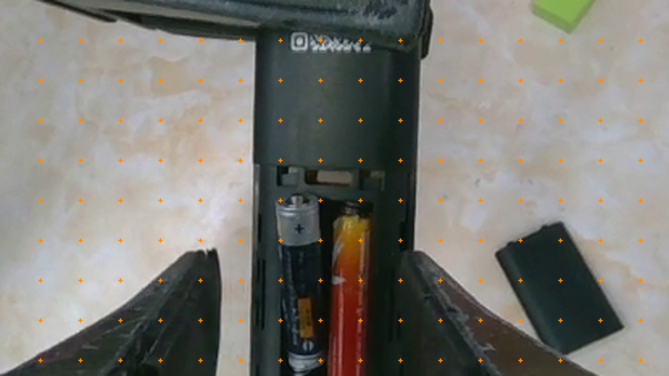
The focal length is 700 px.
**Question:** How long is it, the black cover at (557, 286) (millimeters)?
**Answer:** 61 mm.

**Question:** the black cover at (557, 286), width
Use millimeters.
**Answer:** 39 mm.

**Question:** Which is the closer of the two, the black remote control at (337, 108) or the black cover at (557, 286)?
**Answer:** The black remote control.

